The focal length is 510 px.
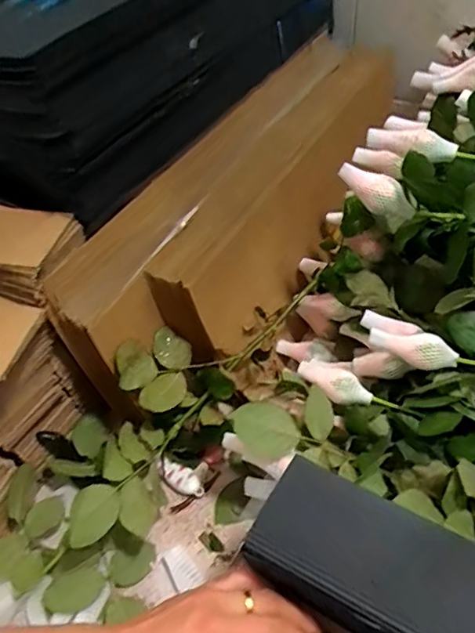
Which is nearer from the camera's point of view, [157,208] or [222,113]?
[157,208]

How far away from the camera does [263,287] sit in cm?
62.3

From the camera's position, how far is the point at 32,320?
1.563 feet

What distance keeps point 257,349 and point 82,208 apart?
24.2cm

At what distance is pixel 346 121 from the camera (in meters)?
0.704

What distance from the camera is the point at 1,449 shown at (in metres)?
0.512

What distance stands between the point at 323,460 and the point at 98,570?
0.842 feet

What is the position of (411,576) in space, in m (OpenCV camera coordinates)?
(0.124, 0.186, 0.361)

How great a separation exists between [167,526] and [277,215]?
0.379 metres

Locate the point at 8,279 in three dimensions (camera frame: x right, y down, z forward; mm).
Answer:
(-226, -37, 498)

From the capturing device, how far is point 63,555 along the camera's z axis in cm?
51.3

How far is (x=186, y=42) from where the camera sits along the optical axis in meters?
0.517

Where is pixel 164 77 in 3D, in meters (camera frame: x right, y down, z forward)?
(-0.075, -0.244, 0.515)

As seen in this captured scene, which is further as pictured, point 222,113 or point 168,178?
point 222,113

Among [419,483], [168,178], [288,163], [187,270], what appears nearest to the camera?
[419,483]

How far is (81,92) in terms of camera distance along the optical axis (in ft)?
1.347

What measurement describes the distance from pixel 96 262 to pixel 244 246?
16.3cm

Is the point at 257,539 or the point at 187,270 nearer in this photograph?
the point at 257,539

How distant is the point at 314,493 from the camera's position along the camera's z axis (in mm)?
366

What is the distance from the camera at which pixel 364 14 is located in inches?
32.18

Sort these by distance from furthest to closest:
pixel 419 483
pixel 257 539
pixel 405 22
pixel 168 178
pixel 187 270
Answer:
1. pixel 405 22
2. pixel 168 178
3. pixel 187 270
4. pixel 419 483
5. pixel 257 539

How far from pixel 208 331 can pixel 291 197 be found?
0.693ft

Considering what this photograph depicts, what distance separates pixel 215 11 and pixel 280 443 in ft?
1.472
